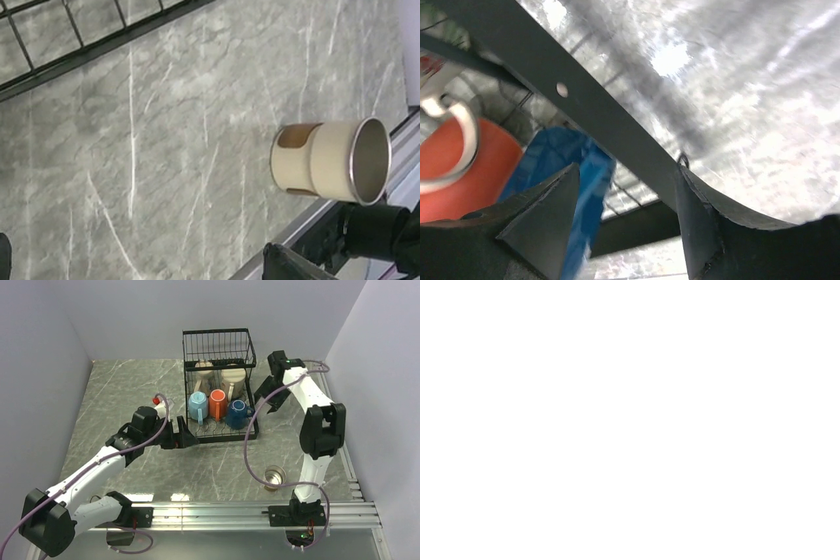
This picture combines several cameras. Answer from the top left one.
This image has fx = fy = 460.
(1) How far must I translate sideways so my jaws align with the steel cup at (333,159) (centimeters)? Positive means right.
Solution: 15.3
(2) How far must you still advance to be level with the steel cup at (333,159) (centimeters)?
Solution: 18.8
